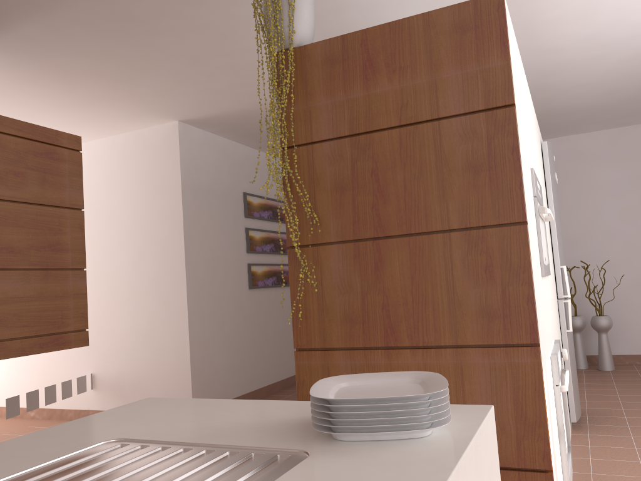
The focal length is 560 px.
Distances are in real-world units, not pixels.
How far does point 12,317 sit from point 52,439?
1.98m

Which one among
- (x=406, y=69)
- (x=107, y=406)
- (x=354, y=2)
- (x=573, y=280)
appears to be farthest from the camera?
(x=573, y=280)

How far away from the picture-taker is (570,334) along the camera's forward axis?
368 centimetres

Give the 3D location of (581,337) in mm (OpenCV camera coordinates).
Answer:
(2705, 1007, 5746)

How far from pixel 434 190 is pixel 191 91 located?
258cm

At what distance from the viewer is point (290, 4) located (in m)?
2.18

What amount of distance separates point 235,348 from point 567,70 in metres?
3.57

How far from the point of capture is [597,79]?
14.3 feet

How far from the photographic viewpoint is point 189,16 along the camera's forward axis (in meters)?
2.92

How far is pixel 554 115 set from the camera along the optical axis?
17.4 ft

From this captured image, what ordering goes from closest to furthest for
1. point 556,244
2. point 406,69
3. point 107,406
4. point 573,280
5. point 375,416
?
point 375,416 < point 406,69 < point 556,244 < point 107,406 < point 573,280

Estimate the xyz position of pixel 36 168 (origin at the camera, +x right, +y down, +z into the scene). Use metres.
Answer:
(-1.49, -0.38, 2.92)

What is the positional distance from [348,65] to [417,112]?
340 millimetres

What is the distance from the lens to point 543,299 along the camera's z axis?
221cm

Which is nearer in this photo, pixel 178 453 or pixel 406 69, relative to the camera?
pixel 178 453

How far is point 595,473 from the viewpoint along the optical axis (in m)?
2.81

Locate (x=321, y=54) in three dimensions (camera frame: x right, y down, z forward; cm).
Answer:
(0, -73, 218)

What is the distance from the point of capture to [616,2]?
3.10 meters

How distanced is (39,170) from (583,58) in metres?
3.58

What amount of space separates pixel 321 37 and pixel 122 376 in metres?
3.27

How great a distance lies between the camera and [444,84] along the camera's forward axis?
6.45 feet

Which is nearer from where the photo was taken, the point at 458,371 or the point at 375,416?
the point at 375,416

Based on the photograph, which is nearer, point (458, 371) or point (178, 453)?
point (178, 453)
